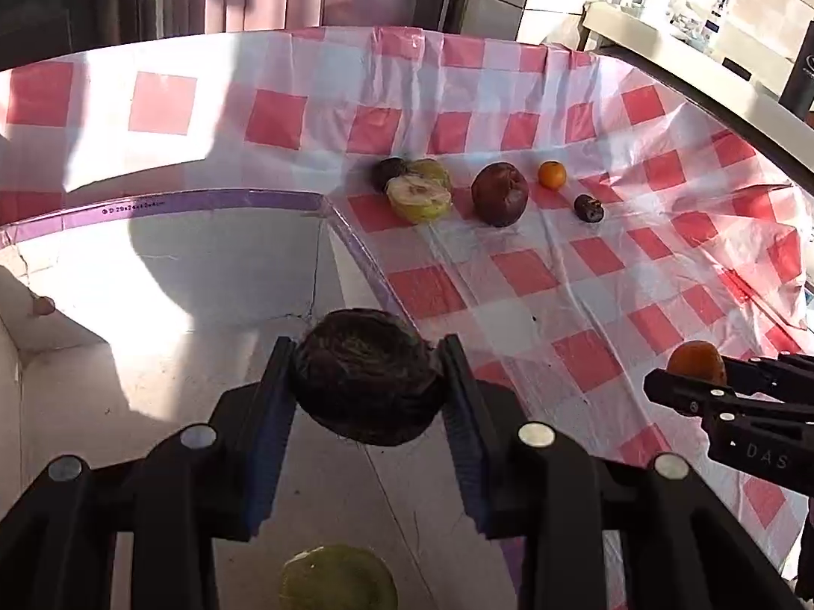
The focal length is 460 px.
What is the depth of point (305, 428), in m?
0.287
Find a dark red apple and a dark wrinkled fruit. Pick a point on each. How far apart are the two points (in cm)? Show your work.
Dark red apple: at (498, 189), depth ≈ 45.9 cm
Dark wrinkled fruit: at (589, 209), depth ≈ 51.8 cm
Difference across the image ≈ 13.7 cm
Depth difference = 51.8 - 45.9 = 5.9 cm
Total distance = √(difference across the image² + depth difference²) = √(13.7² + 5.9²) = 14.9 cm
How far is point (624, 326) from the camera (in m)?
0.402
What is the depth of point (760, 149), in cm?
54.8
